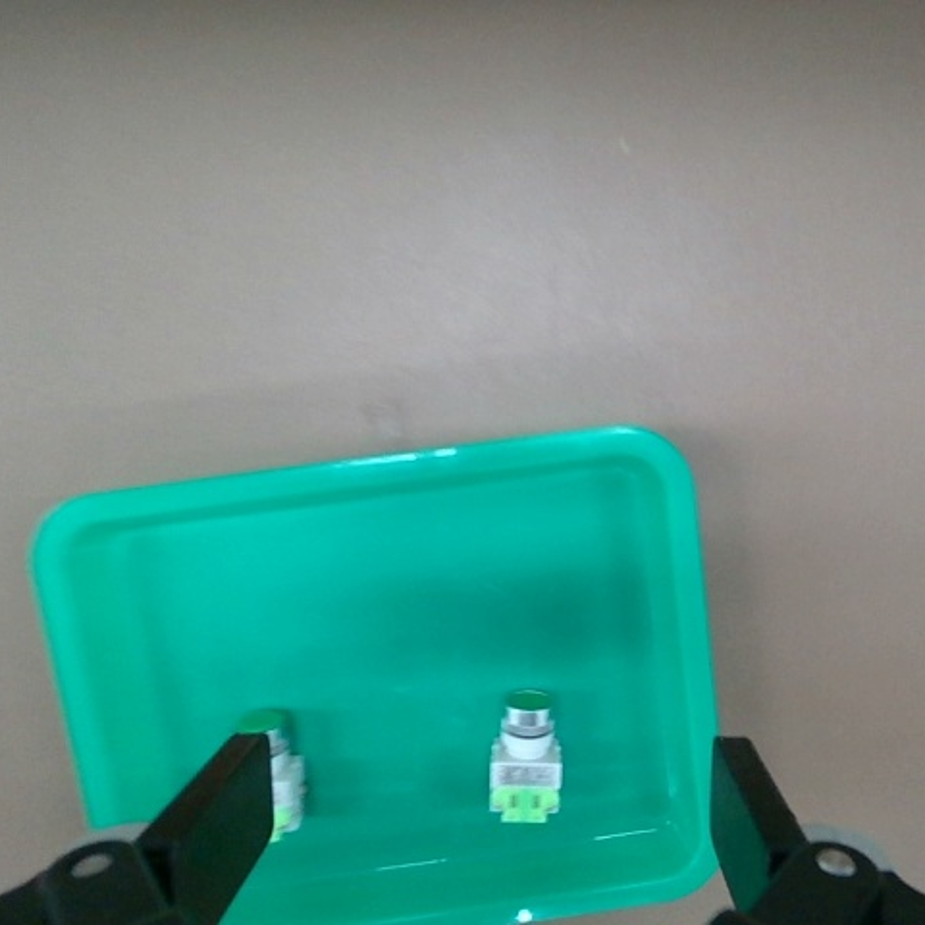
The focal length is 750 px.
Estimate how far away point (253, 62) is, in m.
0.365
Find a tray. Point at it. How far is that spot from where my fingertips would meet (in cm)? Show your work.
Where the fingertips would meet: at (494, 753), depth ≈ 16.4 cm
Tray: at (380, 482), depth ≈ 37.5 cm
Ahead = object depth - fingertip depth = 37.5 - 16.4 = 21.1 cm
Right of the fingertips ≈ -7.0 cm
Down from the fingertips ≈ -5.6 cm
Straight-line distance = √(ahead² + right² + down²) = √(21.1² + (-7.0)² + (-5.6)²) = 22.9 cm
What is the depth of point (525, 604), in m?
0.411
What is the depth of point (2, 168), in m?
0.367
